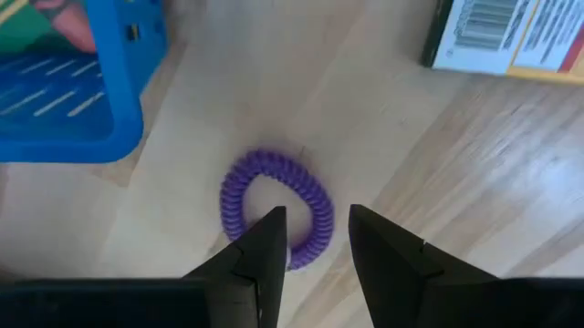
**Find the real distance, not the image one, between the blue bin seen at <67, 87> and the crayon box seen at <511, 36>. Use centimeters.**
~12.9 cm

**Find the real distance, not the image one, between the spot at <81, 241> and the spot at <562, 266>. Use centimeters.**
~23.3 cm

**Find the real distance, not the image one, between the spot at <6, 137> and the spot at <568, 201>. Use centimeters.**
~19.9 cm

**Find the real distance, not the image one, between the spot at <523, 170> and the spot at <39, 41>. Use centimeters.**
~18.3 cm

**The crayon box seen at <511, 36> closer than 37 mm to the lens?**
No

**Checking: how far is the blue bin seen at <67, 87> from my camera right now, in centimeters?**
~8.2 cm

